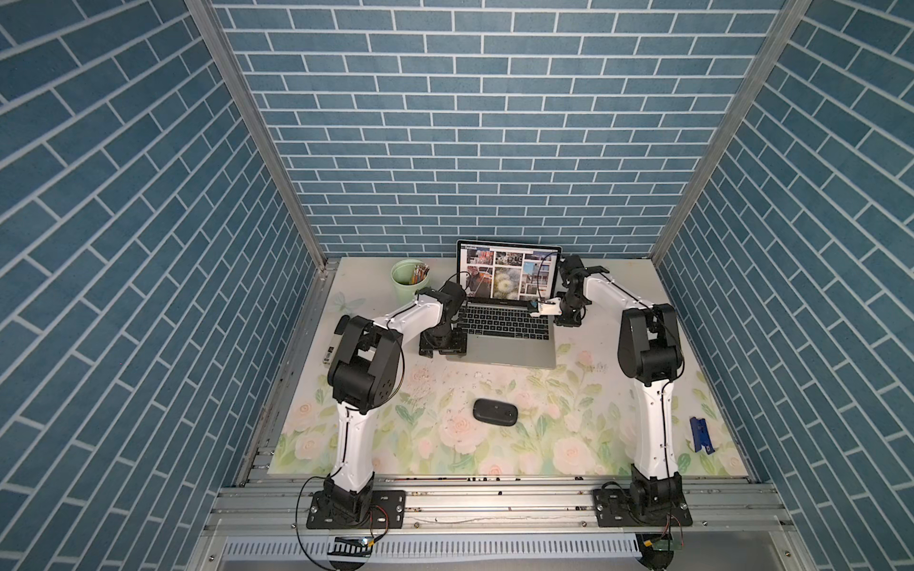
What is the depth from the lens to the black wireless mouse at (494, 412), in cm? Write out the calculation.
Opposite edges: (472, 409), (517, 415)
Actual size ≈ 11.2 cm
Size in the image = √((517 − 472)² + (415 − 409)²) = 45 px
Focal length ≈ 350 px
Distance from the camera = focal length × actual size / size in the image = 350 × 11.2 / 45 = 87.1 cm
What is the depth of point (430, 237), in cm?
119.2
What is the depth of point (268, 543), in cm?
71.5
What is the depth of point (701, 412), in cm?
90.2
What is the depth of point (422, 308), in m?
0.68
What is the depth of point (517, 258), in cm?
101.7
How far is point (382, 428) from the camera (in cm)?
86.6
